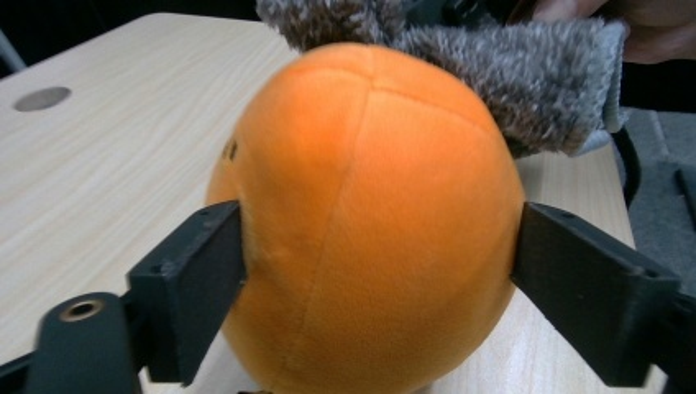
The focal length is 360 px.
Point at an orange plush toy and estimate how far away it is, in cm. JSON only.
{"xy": [366, 169], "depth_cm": 7.3}
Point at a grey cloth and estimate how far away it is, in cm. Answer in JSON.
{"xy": [540, 69], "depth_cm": 10.6}
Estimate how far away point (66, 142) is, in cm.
30.2
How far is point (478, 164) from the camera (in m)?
0.080
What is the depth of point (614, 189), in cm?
24.3
